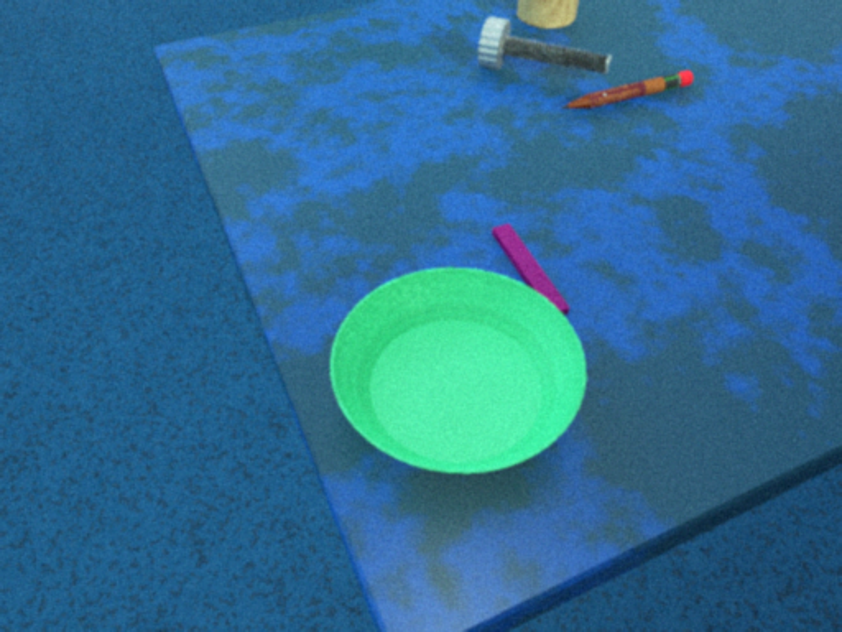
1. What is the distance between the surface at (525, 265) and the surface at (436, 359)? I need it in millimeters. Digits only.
90
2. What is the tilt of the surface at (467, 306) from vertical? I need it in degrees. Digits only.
39
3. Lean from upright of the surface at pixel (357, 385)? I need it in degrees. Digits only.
39
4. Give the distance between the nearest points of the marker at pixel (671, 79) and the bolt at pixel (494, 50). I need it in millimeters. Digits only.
14
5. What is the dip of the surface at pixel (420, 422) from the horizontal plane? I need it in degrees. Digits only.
0
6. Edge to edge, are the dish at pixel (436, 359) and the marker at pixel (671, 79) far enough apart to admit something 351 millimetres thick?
no
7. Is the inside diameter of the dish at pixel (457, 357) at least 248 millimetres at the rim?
no
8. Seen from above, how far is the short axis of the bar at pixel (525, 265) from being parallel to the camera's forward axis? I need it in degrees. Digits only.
68
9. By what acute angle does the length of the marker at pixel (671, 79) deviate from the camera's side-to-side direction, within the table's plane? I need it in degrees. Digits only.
22
